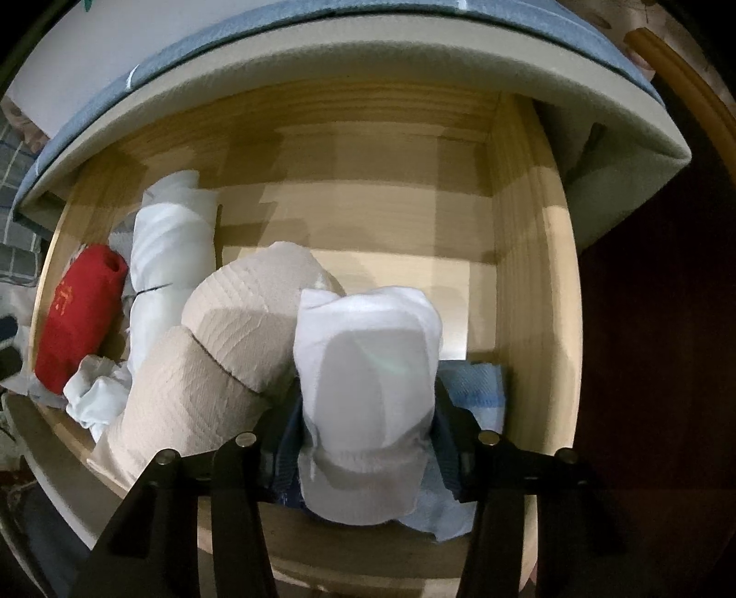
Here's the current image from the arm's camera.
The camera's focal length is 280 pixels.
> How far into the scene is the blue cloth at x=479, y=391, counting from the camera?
121 millimetres
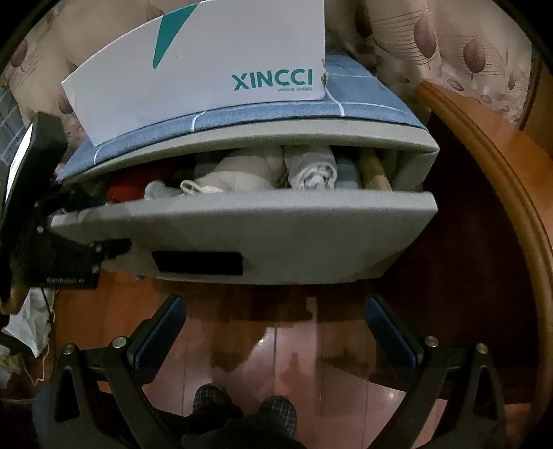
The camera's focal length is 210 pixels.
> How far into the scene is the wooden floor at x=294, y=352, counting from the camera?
484 millimetres
